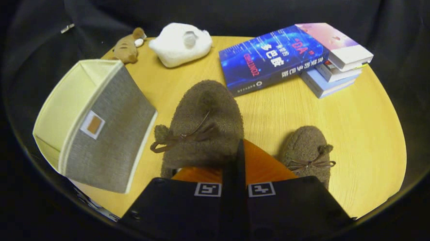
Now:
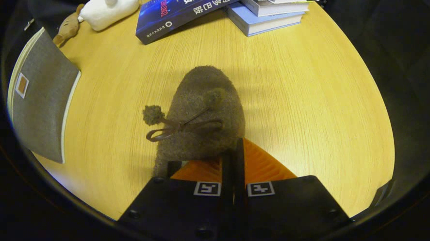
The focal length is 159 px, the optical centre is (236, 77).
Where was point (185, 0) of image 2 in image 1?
[272, 62]
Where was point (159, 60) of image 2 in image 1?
[250, 115]
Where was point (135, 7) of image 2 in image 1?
[208, 49]
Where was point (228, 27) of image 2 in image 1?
[302, 88]
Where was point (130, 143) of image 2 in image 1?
hidden
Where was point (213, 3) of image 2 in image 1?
[297, 69]
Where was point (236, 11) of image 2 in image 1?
[310, 75]
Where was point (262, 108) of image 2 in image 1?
[332, 155]
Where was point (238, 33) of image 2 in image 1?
[311, 94]
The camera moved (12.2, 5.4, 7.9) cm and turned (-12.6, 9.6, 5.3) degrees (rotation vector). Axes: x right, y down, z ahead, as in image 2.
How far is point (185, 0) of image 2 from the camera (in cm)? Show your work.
Match in image 1: (272, 62)
Lens distortion: too large to triangulate
Depth by eye: about 28.2 cm
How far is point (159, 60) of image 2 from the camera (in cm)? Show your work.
Match in image 1: (250, 115)
Lens distortion: too large to triangulate
Depth by eye: about 27.0 cm
